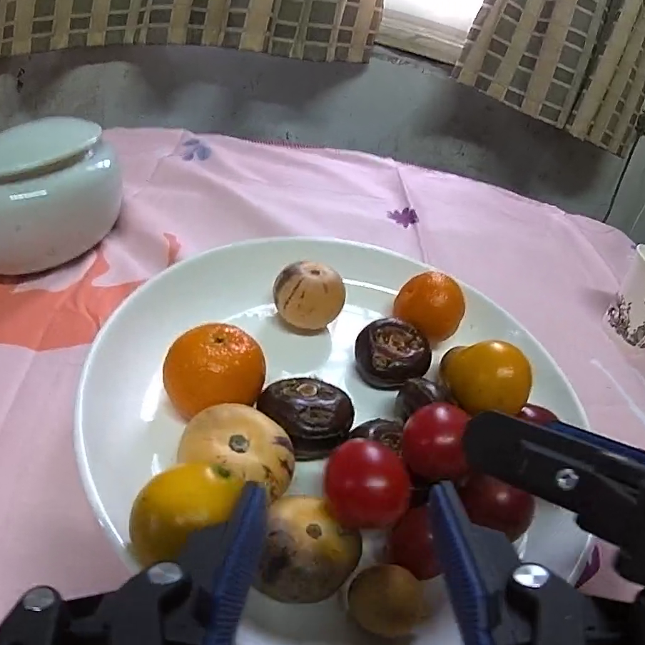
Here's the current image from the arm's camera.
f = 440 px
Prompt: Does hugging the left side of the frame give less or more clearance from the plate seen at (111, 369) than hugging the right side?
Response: Less

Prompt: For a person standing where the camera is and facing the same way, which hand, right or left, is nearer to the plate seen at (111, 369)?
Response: Left

